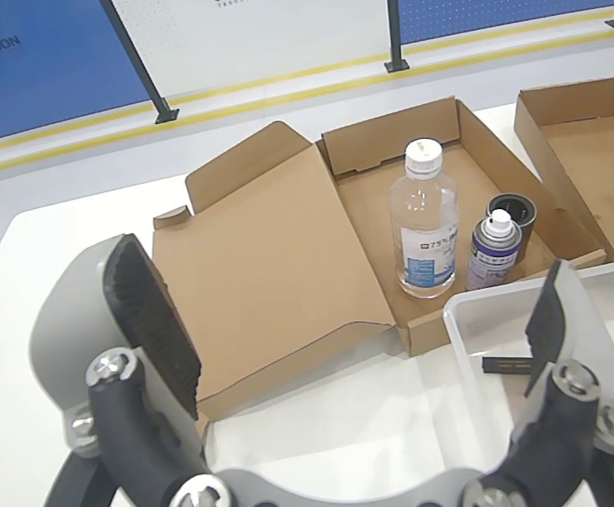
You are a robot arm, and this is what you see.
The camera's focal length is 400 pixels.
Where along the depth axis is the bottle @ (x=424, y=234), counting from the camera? Somewhere near 36.0 centimeters.
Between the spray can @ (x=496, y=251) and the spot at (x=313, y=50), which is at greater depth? It's the spot at (x=313, y=50).
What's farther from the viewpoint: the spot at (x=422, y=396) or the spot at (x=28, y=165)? The spot at (x=28, y=165) lies farther out.
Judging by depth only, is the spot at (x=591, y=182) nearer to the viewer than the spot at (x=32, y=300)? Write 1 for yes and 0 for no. 1
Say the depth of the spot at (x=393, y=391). I'd estimate 38.6 centimeters.
